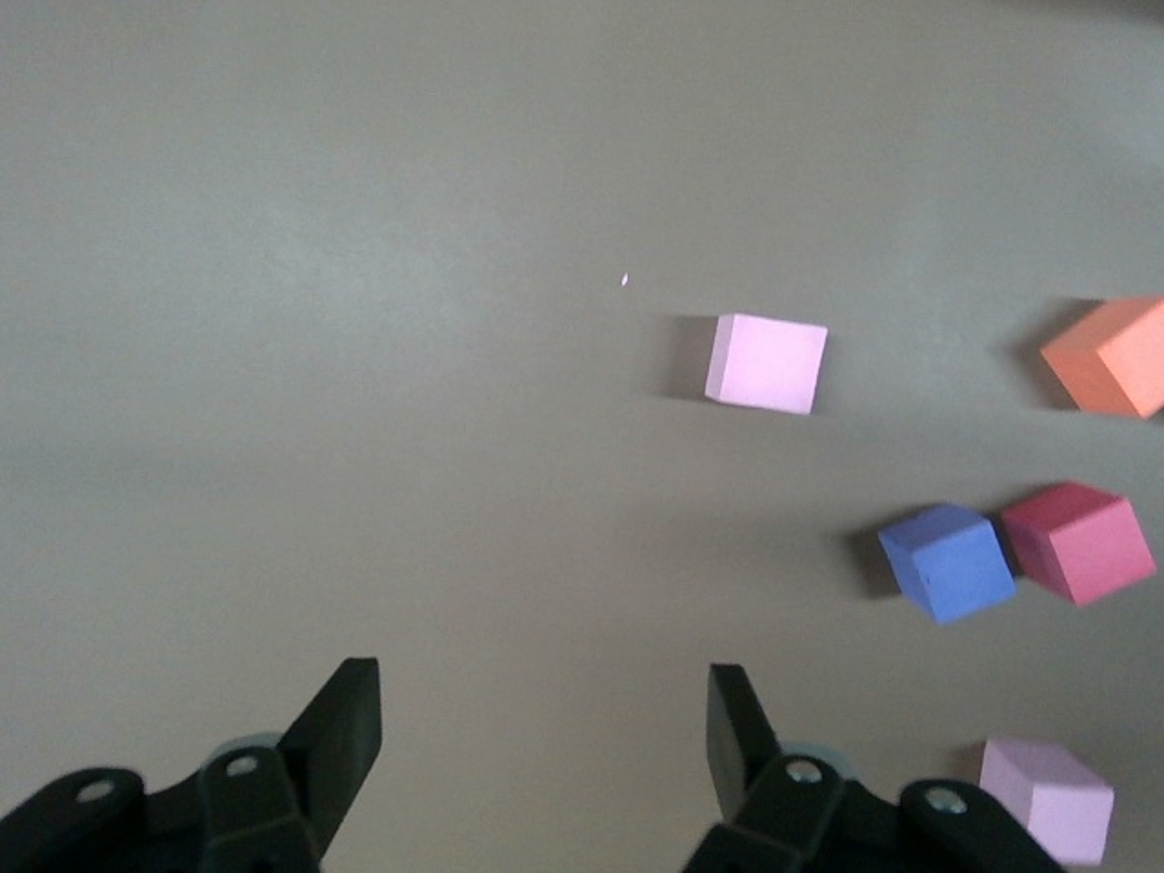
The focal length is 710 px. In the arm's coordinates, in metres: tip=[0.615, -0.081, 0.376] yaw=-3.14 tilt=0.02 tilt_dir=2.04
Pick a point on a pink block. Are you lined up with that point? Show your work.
Pink block: at (766, 359)
Going straight down, the gripper lands at: (570, 472)
Offset right in the image ≈ 0.134 m
Offset up in the image ≈ 0.084 m
Image right, in the arm's axes = (cos(yaw), sin(yaw)) = (cos(-3.14), sin(-3.14)) = (-1.000, -0.002)
Image up, in the arm's axes = (-sin(yaw), cos(yaw)) = (0.002, -1.000)
Move = offset right · image right + offset up · image up = 0.134 · (-1.000, -0.002) + 0.084 · (0.002, -1.000) = (-0.134, -0.084) m
Target = tip + move = (0.615, -0.081) + (-0.134, -0.084) = (0.481, -0.165) m
Length of the move = √((-0.134)² + (-0.084)²) = 0.158 m
Lined up (within 0.02 m)? 0.158 ≥ 0.02, so no
